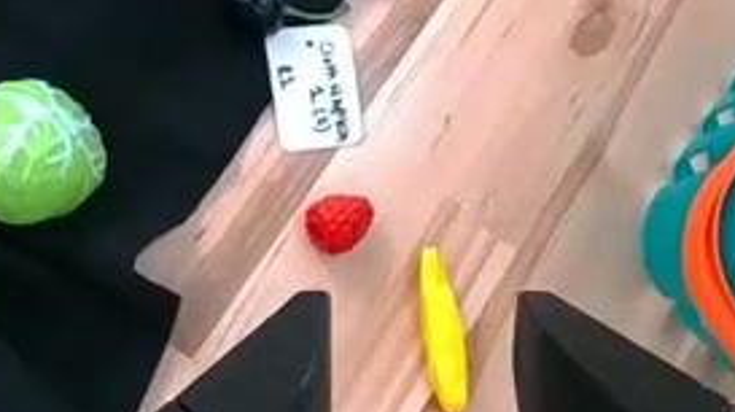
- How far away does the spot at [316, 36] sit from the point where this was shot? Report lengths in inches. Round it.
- about 14 in
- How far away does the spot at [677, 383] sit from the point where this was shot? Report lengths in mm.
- about 80 mm
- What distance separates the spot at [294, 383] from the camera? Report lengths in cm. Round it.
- about 8 cm
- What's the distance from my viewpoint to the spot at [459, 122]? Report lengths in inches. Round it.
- about 15 in
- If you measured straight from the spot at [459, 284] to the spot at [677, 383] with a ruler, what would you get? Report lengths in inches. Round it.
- about 11 in
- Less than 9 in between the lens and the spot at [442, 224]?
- no
